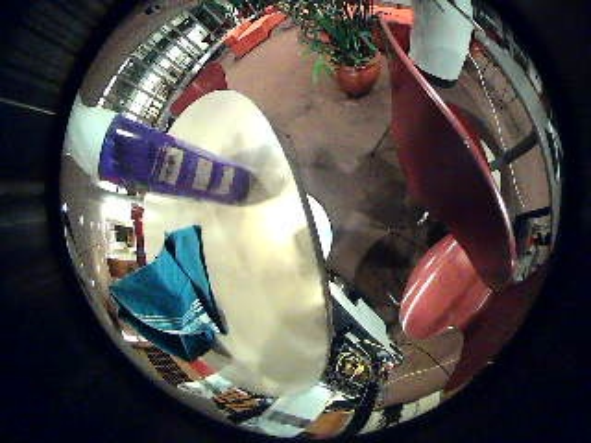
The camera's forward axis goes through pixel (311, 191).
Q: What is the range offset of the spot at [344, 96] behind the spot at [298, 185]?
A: 90.0 centimeters.
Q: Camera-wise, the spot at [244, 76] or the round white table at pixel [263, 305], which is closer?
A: The round white table at pixel [263, 305].
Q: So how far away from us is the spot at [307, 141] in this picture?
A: 104.3 centimeters.
